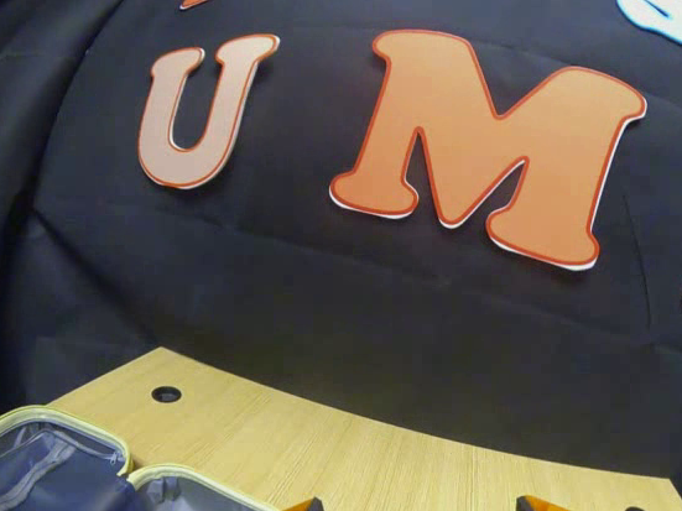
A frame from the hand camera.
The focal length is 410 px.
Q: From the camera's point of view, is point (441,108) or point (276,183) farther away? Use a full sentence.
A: Of point (276,183) and point (441,108), the more remote from the camera is point (276,183).
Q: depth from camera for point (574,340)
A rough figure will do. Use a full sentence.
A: The distance from the camera to point (574,340) is 49 cm.
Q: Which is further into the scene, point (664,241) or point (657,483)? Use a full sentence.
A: Of point (664,241) and point (657,483), the one farther from the camera is point (657,483).
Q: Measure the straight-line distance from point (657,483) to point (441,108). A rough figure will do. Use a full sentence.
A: The vector from point (657,483) to point (441,108) has a length of 84 cm.
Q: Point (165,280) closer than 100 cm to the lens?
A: yes
